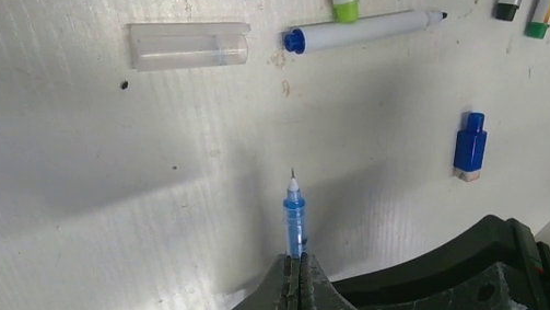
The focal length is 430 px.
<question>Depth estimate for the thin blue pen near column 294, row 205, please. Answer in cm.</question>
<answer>16.7 cm</answer>
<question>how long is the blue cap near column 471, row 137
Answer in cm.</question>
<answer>3.4 cm</answer>
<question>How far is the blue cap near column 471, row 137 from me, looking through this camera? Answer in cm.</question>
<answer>24.6 cm</answer>
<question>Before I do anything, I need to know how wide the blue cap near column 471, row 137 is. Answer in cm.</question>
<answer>1.5 cm</answer>
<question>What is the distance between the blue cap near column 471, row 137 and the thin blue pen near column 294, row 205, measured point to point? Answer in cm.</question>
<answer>13.4 cm</answer>
